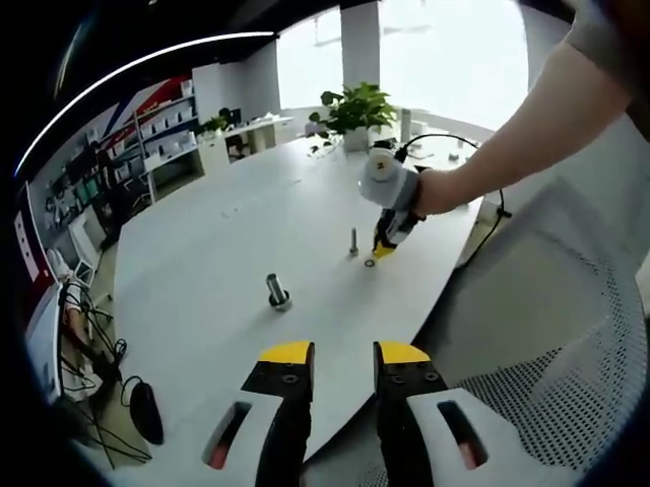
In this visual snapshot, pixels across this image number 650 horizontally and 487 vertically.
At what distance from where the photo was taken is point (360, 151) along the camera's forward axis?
98.6 centimetres

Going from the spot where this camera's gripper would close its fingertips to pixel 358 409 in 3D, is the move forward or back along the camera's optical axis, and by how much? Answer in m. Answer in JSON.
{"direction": "forward", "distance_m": 0.080}

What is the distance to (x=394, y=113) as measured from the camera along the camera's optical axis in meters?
0.933

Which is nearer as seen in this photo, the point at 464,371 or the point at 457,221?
the point at 464,371

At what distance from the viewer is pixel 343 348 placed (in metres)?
0.271

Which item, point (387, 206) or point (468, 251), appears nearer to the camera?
point (387, 206)

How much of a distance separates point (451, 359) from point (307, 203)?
0.509 meters

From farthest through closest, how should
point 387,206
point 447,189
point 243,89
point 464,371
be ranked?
1. point 243,89
2. point 387,206
3. point 447,189
4. point 464,371

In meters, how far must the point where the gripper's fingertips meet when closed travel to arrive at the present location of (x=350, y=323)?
0.188

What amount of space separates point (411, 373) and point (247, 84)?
6.096m

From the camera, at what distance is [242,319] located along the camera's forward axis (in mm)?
309

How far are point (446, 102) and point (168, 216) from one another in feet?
8.940

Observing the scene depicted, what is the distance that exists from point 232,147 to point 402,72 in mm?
3375

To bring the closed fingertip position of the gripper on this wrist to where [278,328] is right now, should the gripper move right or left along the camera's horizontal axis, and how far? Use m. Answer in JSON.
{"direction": "left", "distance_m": 0.090}

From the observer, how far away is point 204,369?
0.770 ft

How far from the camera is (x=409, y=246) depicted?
0.425 metres

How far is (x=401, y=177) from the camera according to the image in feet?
0.830

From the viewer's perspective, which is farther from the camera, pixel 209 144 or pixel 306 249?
pixel 209 144

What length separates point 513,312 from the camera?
18.1 centimetres

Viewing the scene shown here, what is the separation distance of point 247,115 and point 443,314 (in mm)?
6069

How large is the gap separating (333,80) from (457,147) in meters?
2.790

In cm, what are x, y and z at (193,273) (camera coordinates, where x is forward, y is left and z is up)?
(39.1, 32.3, -5.7)

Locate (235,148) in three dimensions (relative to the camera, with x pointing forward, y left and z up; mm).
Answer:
(3605, 2108, 1980)

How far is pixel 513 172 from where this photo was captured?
0.190 m

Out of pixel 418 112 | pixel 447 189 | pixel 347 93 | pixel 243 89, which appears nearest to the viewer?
pixel 447 189

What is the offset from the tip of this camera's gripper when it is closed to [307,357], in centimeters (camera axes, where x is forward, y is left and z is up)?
(-3.5, 1.3, 0.0)

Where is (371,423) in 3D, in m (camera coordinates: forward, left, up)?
(0.192, -0.037, -0.211)
